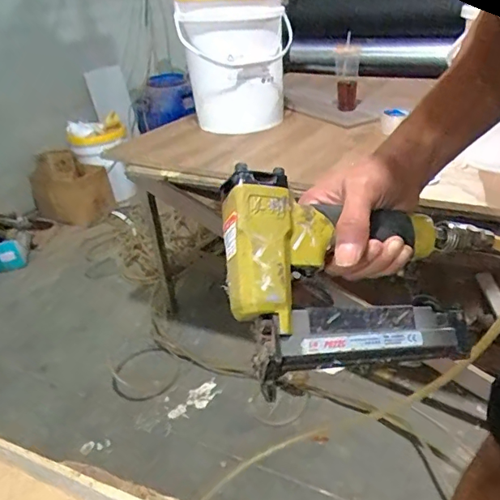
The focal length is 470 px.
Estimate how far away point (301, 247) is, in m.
0.34
